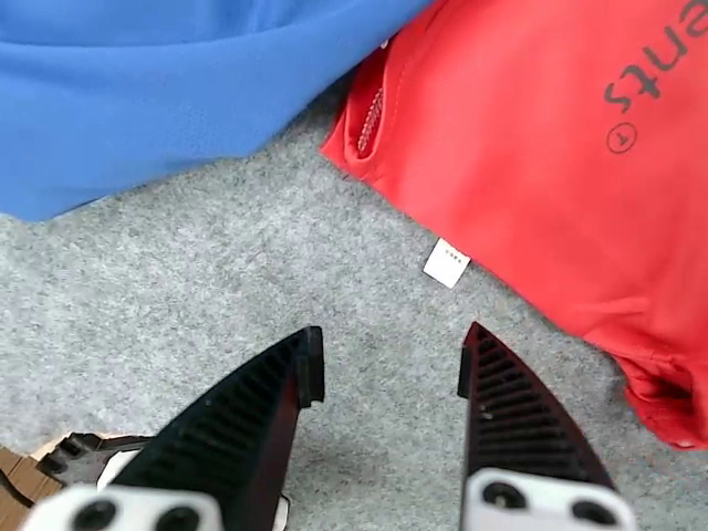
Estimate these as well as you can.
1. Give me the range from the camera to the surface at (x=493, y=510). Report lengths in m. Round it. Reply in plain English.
In this image, the depth of the surface at (x=493, y=510) is roughly 0.07 m.
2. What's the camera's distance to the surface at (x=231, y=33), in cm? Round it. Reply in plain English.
The camera is separated from the surface at (x=231, y=33) by 14 cm.
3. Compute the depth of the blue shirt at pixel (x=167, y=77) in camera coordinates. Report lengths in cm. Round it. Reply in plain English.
The depth of the blue shirt at pixel (x=167, y=77) is 14 cm.
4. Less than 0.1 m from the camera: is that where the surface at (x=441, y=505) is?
No.
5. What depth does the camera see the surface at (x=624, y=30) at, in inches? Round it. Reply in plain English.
Measured from the camera, the surface at (x=624, y=30) is 7 in away.
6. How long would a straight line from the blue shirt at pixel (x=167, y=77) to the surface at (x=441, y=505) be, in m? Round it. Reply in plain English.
Measured in 3D, the distance from the blue shirt at pixel (x=167, y=77) to the surface at (x=441, y=505) is 0.26 m.
